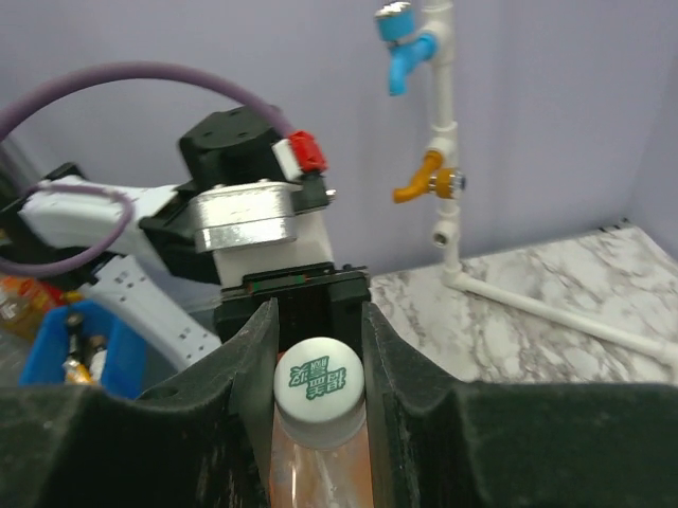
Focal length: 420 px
The camera depth at the spot at pixel (32, 355) is 68.7 centimetres.
The depth of the spot at pixel (188, 362) is 53.5 centimetres.
The depth of the spot at pixel (271, 399) is 10.1 centimetres.
The spot at pixel (374, 243) lies at roughly 83.1 centimetres from the camera.
Measured from the camera, the closer of the spot at pixel (433, 46) and the spot at pixel (210, 273) is the spot at pixel (210, 273).
In camera coordinates, the spot at pixel (595, 307) has a depth of 69.8 centimetres.
